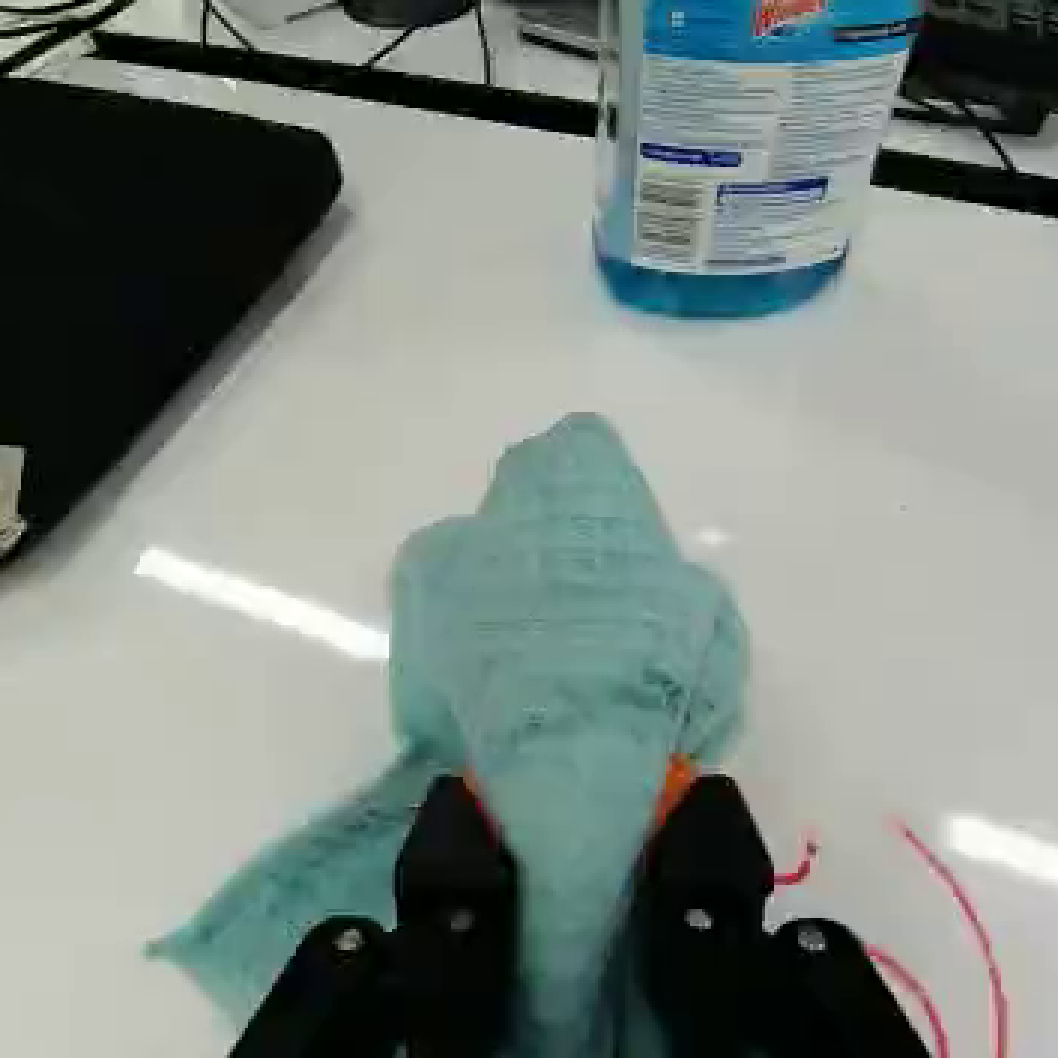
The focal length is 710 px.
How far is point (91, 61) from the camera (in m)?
0.451
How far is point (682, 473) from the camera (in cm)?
27.1
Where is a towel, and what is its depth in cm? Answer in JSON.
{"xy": [569, 656], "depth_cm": 16.6}
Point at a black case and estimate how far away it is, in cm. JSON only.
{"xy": [85, 237], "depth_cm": 27.6}
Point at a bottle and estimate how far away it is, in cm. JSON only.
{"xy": [757, 10], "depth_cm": 22.3}
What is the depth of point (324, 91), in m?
0.435
